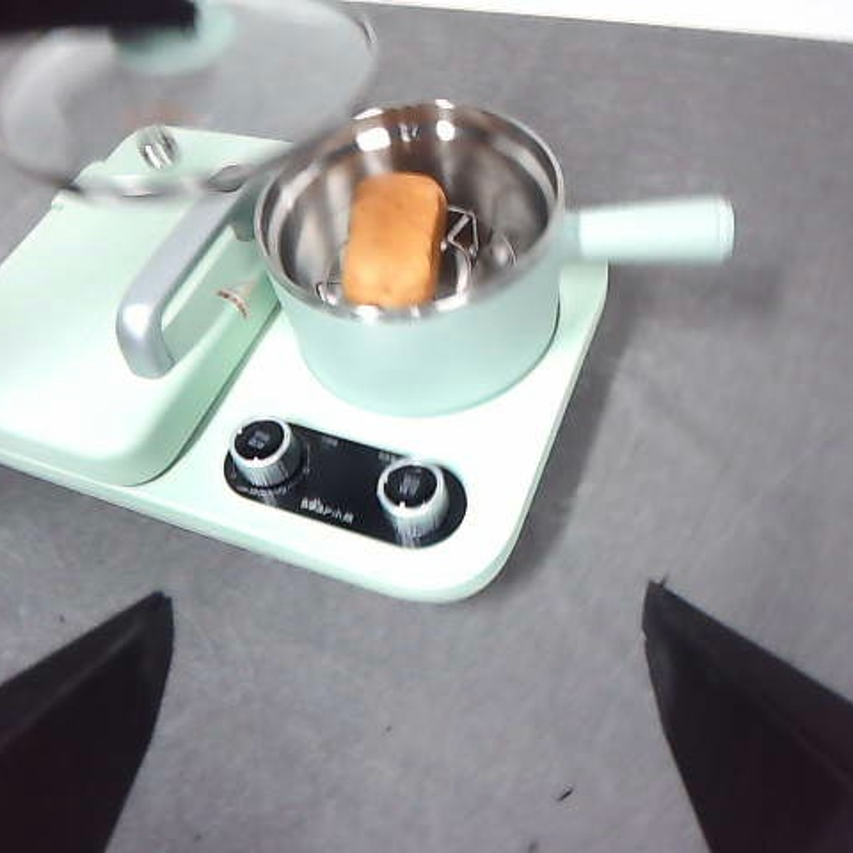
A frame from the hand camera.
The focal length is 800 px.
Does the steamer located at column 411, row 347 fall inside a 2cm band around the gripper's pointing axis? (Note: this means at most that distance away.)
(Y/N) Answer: N
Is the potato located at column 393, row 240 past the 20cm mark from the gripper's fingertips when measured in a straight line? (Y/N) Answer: Y
